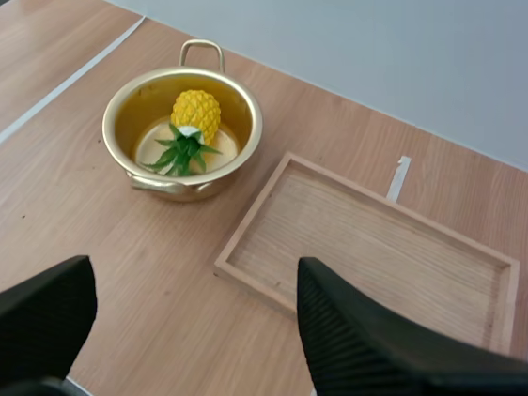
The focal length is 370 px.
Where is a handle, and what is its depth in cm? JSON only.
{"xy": [202, 43], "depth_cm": 42.2}
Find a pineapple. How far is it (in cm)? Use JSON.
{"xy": [195, 110], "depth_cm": 40.7}
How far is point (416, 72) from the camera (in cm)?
43.2
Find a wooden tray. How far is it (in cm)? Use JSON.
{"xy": [444, 281], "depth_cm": 36.0}
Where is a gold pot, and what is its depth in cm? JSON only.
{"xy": [144, 102], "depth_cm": 42.3}
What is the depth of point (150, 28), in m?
0.576
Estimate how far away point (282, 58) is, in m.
0.518
